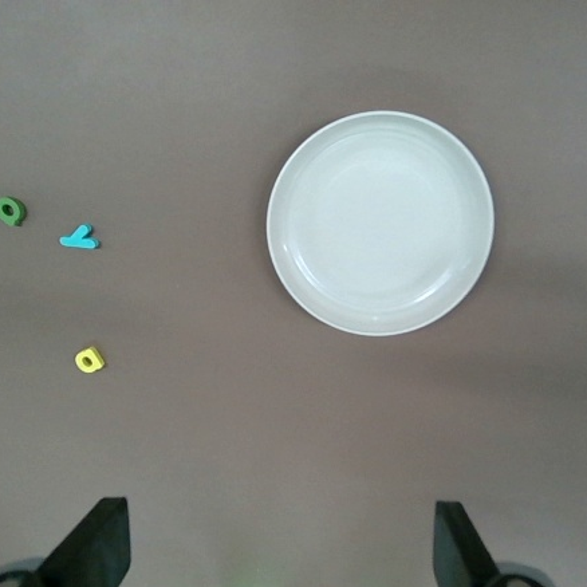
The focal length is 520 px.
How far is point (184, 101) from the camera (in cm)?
45.3
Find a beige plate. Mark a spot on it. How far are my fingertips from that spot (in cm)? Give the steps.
Where the fingertips would meet: pixel (286, 512), depth ≈ 16.4 cm
Beige plate: pixel (379, 220), depth ≈ 47.2 cm
Ahead = object depth − fingertip depth = 47.2 − 16.4 = 30.8 cm
Right of the fingertips ≈ 6.4 cm
Down from the fingertips ≈ -15.4 cm
Straight-line distance = √(ahead² + right² + down²) = √(30.8² + 6.4² + (-15.4)²) = 35.0 cm
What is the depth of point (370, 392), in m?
0.540
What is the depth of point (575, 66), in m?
0.422
